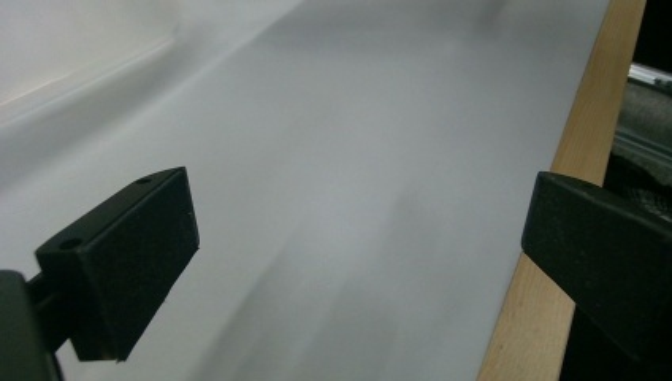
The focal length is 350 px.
Which one is more distant from the lens: pixel (x=552, y=21) or the bare white mat at (x=333, y=143)?
Answer:
pixel (x=552, y=21)
Is pixel (x=507, y=346) more distant from the camera than 0.05 metres? True or false?
Answer:
true
From the bare white mat at (x=333, y=143), how far is pixel (x=187, y=84)? Round it.
Answer:
0.09 metres
How far is pixel (x=210, y=308) located from pixel (x=552, y=21)? Round it.
Answer:
0.30 metres
Depth reading at pixel (x=210, y=308)? Round it.
Answer:
0.13 metres
How far from the camera would you say pixel (x=254, y=142) is? Round it.
Answer:
0.17 metres
I want to know how far pixel (x=187, y=84) is from the camera. Round it.
Answer:
0.20 metres
Pixel (x=270, y=278) — depth? Round it.
Answer:
0.14 metres
